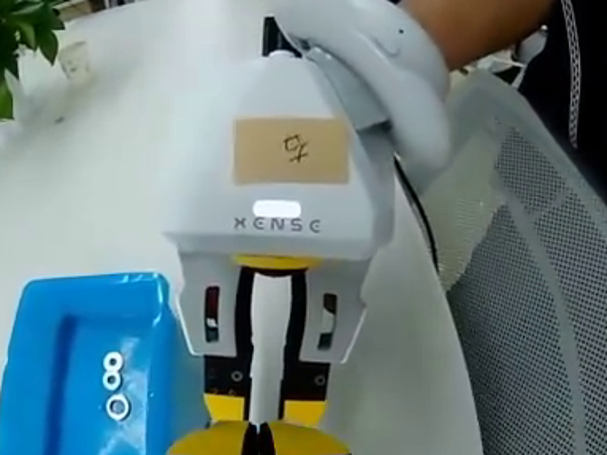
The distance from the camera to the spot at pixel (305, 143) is 7 centimeters.
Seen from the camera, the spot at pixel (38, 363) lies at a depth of 18 centimeters.
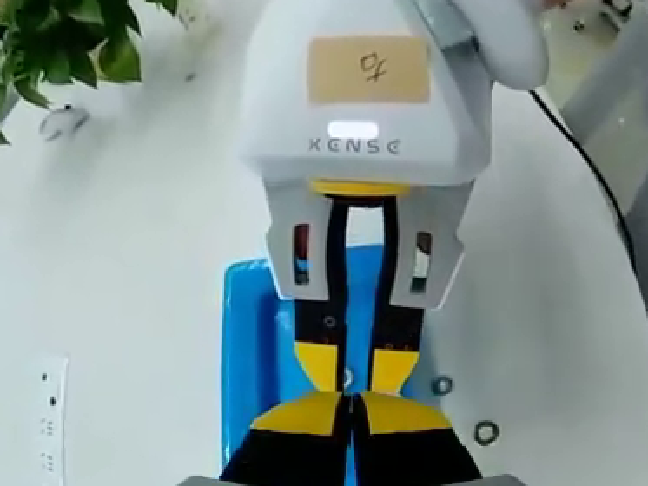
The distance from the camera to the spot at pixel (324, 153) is 8 centimeters.
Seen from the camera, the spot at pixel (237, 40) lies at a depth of 53 centimeters.
